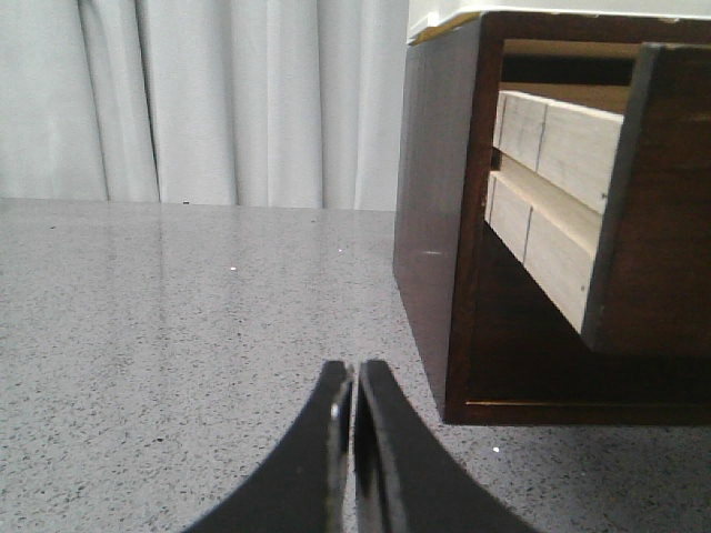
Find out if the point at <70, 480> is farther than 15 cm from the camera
Yes.
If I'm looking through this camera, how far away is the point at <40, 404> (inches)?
Its depth is about 12.0 in.
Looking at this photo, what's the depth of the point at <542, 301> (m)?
About 0.282 m.
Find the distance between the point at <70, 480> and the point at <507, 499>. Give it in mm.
My estimate is 198 mm.
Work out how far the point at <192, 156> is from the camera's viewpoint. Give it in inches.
Roughly 29.4 in from the viewpoint.
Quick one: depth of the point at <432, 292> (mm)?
I'd estimate 331 mm.
